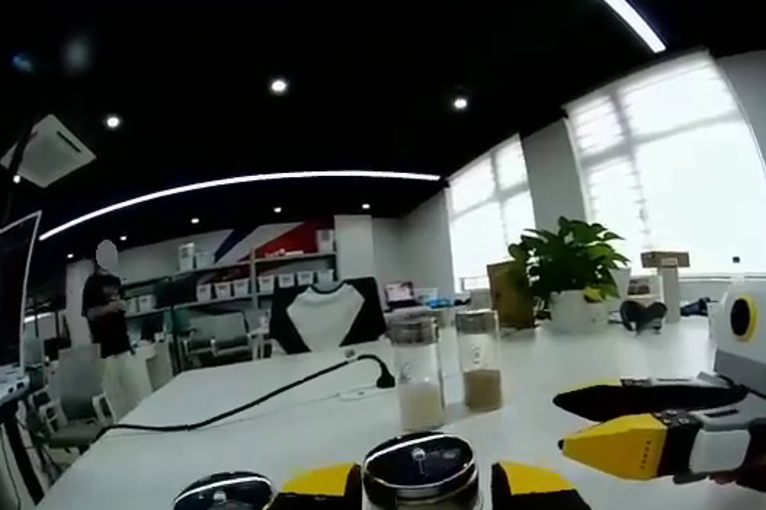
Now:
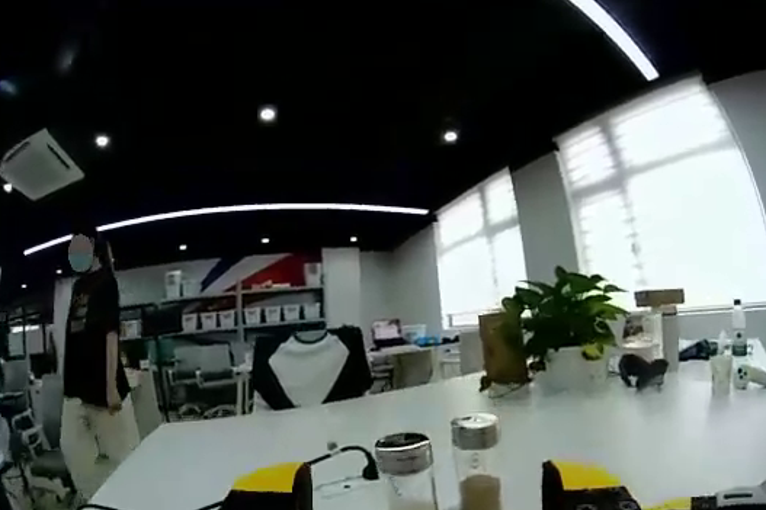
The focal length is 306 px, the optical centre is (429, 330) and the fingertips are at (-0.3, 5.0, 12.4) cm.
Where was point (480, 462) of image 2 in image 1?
[481, 358]
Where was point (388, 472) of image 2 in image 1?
[398, 351]
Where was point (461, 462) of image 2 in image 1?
[464, 357]
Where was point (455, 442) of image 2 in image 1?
[459, 329]
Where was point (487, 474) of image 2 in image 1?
[488, 368]
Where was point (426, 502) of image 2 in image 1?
[433, 386]
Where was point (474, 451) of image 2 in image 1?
[475, 338]
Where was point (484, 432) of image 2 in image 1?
[483, 317]
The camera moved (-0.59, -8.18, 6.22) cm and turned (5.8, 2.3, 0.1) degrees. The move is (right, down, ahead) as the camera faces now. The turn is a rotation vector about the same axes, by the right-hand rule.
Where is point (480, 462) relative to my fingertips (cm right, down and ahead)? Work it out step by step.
Match in image 1: (481, 358)
Lens distortion: too large to triangulate
Depth by eye ≈ 29.5 cm
Right of the camera ≈ 5.3 cm
Down from the camera ≈ 13.7 cm
Offset = (right, down, depth) - fingertips = (5.3, 13.7, 29.5) - (-0.3, 5.0, 12.4) = (5.6, 8.7, 17.1) cm
Between the fingers? no
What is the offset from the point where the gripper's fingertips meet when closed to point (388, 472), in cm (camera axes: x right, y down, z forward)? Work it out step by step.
Match in image 1: (398, 351)
Lens distortion: too large to triangulate
Depth by eye ≈ 25.2 cm
Right of the camera ≈ -3.7 cm
Down from the camera ≈ 12.7 cm
Offset = (right, down, depth) - fingertips = (-3.7, 12.7, 25.2) - (-0.3, 5.0, 12.4) = (-3.4, 7.7, 12.8) cm
Between the fingers? no
